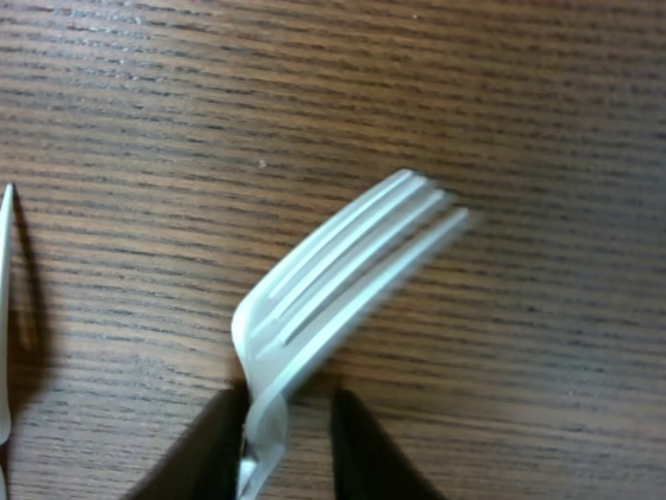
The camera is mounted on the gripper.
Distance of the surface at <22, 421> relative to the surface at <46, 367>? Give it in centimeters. 1.8 centimeters
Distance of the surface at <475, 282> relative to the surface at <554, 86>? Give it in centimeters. 3.6 centimeters
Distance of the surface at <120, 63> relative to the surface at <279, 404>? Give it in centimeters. 7.3 centimeters
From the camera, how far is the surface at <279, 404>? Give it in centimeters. 9.6 centimeters
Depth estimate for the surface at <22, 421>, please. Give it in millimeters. 99 millimeters
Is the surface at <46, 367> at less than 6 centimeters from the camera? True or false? false
